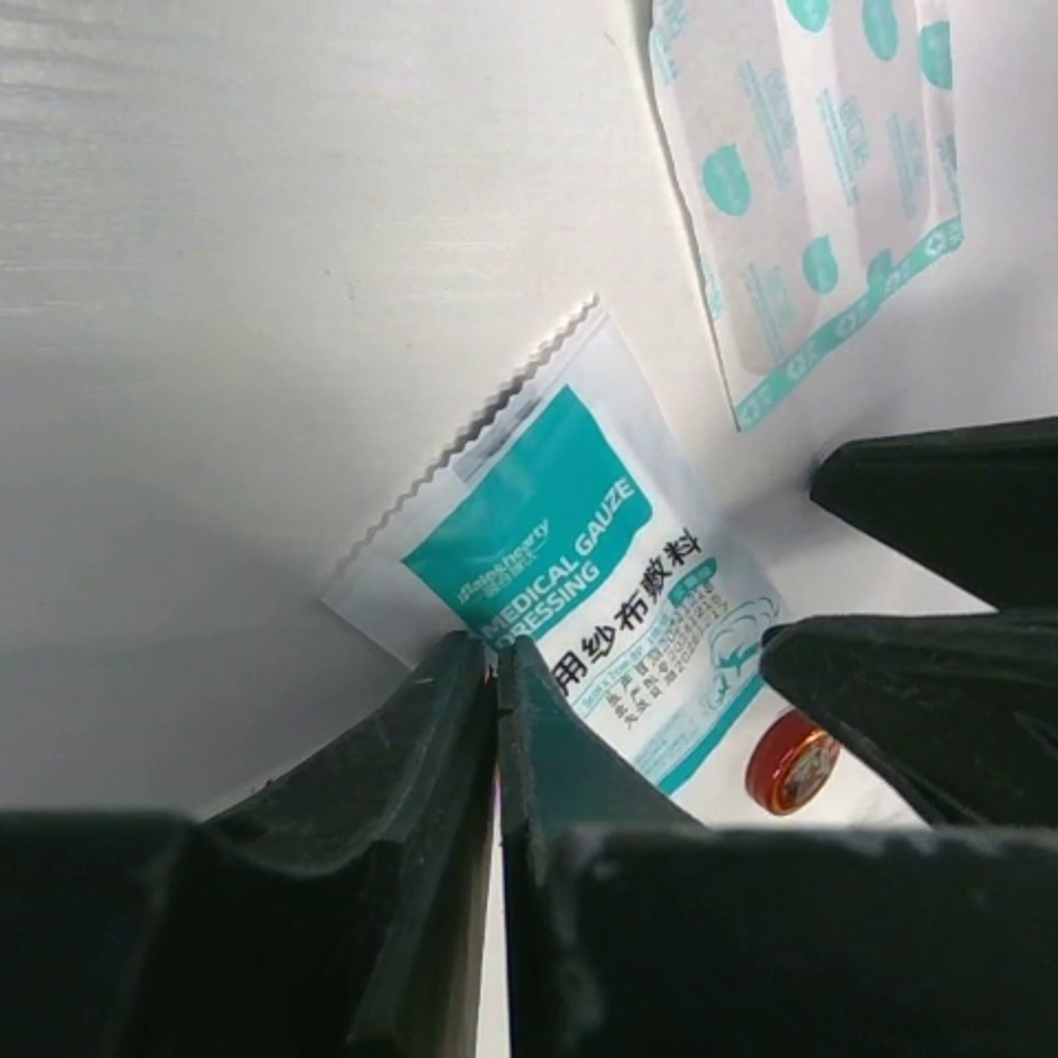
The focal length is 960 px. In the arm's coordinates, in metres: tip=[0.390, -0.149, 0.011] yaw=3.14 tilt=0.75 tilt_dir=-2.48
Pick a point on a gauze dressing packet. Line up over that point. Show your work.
Gauze dressing packet: pixel (799, 82)
Where the gripper would land: (476, 633)
Offset right in the picture ≈ 0.061 m
Offset up in the picture ≈ 0.079 m
Picture right, in the arm's axes = (cos(yaw), sin(yaw)) = (cos(3.14), sin(3.14)) = (-1.000, 0.002)
Picture up, in the arm's axes = (-sin(yaw), cos(yaw)) = (-0.002, -1.000)
Move = offset right × picture right + offset up × picture up = 0.061 × (-1.000, 0.002) + 0.079 × (-0.002, -1.000) = (-0.061, -0.079) m
New position = tip + move = (0.390, -0.149) + (-0.061, -0.079) = (0.329, -0.228) m
Length of the move = √((-0.061)² + (-0.079)²) = 0.100 m
Lined up before moving (within 0.02 m)? 0.100 ≥ 0.02, so no
